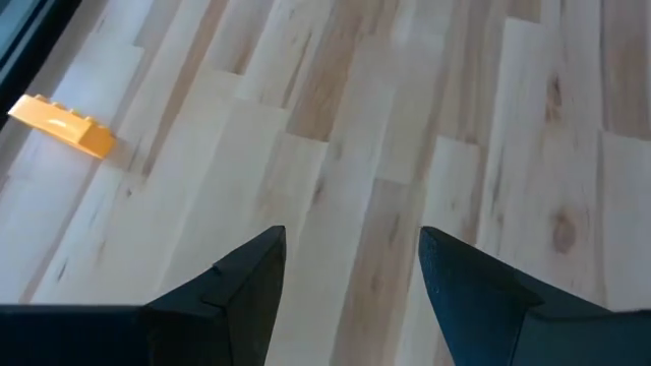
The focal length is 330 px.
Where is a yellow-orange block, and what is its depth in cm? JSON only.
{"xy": [75, 128], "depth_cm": 24.9}
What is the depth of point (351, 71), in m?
0.300
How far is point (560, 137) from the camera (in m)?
0.280
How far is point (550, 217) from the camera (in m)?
0.260
